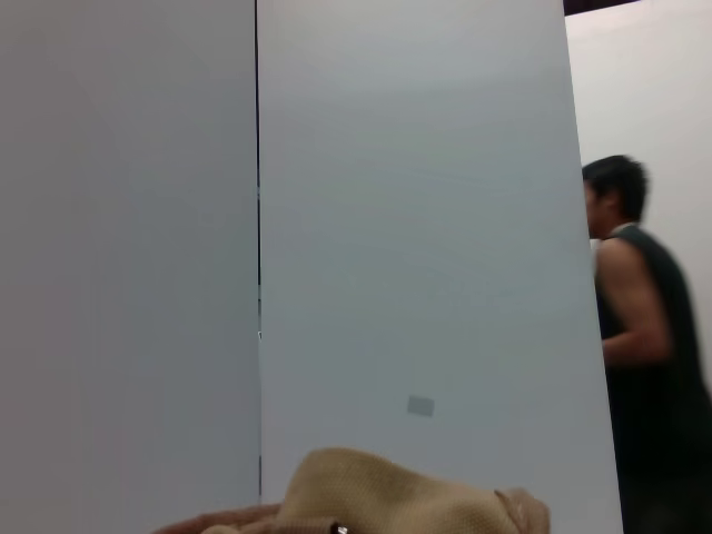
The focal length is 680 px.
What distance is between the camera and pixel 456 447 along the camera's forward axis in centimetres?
77.3

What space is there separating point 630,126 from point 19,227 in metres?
1.35

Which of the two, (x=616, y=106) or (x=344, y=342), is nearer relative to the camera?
(x=344, y=342)

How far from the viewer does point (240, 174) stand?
860 millimetres

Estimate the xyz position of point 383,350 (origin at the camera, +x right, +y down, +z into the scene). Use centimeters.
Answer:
(4.2, 9.7, 81.2)

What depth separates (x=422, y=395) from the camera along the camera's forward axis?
0.79 meters

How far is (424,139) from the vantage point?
0.85 m

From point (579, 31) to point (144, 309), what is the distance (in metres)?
1.32

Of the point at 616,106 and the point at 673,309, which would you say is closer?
the point at 673,309

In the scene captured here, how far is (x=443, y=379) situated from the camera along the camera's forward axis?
2.596ft

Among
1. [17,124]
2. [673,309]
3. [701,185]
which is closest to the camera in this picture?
[17,124]

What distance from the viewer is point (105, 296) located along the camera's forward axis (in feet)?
2.00

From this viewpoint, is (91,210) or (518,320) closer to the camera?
(91,210)

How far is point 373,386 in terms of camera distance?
806 mm

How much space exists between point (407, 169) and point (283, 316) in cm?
24.2

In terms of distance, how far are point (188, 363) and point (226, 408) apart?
0.279ft

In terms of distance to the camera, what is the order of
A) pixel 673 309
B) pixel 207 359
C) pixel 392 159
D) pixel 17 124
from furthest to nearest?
pixel 673 309 > pixel 392 159 > pixel 207 359 > pixel 17 124

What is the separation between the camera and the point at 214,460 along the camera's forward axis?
0.73 metres

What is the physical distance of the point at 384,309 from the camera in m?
0.82

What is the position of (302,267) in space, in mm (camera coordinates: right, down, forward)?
(-59, -3, 854)

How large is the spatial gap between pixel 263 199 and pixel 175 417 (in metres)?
0.32

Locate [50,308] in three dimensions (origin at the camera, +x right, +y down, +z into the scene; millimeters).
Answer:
(-241, 31, 552)

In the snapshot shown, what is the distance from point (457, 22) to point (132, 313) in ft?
1.80
